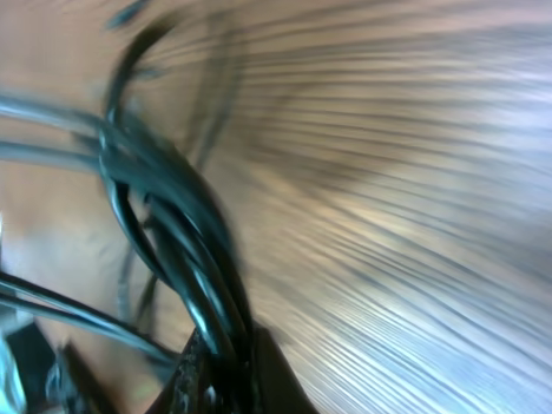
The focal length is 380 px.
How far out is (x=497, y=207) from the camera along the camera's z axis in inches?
6.94

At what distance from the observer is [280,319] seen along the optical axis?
266 millimetres

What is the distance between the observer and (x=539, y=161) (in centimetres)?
16.5

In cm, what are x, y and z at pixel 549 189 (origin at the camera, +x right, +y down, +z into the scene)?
(11.1, -0.7, 16.4)

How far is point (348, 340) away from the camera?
233 mm

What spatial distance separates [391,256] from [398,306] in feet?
0.088

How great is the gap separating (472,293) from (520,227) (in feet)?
0.123

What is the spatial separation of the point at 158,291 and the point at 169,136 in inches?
5.86

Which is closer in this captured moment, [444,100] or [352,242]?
[444,100]

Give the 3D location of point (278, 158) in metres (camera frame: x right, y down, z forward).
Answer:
(0.001, -0.032, 0.252)

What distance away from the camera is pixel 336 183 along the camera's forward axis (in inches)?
8.91

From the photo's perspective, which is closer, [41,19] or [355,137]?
[355,137]

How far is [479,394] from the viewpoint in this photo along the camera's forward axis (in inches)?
7.46

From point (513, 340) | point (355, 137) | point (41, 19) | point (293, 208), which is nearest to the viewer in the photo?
point (513, 340)

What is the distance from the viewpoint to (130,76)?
35.5 cm

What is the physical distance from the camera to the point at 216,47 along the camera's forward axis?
278 mm

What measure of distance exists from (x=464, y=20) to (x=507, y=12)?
16 mm

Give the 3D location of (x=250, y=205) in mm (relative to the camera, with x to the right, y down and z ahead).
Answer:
(-19, -1, 273)

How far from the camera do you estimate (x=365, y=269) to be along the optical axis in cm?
22.1

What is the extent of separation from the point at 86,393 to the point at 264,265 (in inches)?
14.49

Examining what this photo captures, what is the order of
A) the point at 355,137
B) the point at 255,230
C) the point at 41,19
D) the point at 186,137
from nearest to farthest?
the point at 355,137 < the point at 255,230 < the point at 186,137 < the point at 41,19

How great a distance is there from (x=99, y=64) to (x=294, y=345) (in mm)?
340

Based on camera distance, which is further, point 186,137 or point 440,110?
point 186,137
